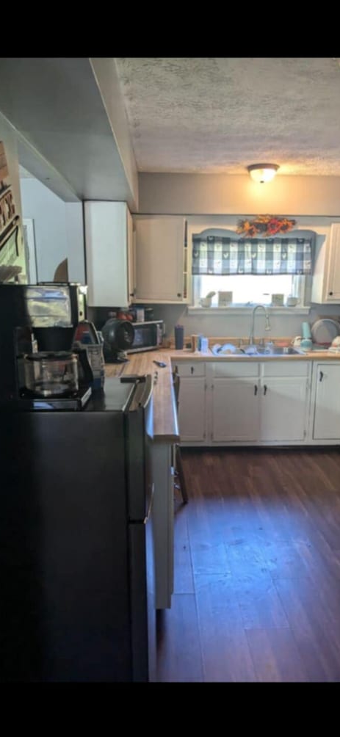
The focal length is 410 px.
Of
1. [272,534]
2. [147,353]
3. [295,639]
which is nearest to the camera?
[295,639]

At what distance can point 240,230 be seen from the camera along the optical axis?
12.5ft

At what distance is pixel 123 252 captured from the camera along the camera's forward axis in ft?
10.2

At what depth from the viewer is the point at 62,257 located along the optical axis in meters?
3.81

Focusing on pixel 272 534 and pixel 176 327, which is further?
pixel 176 327

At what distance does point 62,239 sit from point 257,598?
10.5 ft

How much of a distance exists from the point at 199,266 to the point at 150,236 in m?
0.60

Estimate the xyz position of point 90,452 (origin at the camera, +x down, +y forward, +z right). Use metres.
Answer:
(0.24, 1.21, -0.23)

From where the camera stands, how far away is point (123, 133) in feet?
7.12

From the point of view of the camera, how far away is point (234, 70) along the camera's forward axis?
179cm

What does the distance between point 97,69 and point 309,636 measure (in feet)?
7.36

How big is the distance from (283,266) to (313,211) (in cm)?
57

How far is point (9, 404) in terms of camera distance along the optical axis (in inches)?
45.6

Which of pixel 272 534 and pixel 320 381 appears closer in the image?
pixel 272 534

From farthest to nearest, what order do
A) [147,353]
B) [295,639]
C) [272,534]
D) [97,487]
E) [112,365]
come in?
[147,353]
[112,365]
[272,534]
[295,639]
[97,487]

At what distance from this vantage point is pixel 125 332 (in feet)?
10.7

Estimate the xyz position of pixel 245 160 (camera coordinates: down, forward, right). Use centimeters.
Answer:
(-163, 322, 59)

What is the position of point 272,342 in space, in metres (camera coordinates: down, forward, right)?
(-0.26, 4.10, 1.03)

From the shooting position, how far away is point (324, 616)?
1.85 metres

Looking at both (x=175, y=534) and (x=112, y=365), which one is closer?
(x=175, y=534)

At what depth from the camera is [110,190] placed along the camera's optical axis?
2733mm

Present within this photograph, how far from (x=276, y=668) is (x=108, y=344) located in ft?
7.52

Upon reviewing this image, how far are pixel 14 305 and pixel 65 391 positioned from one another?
295 millimetres
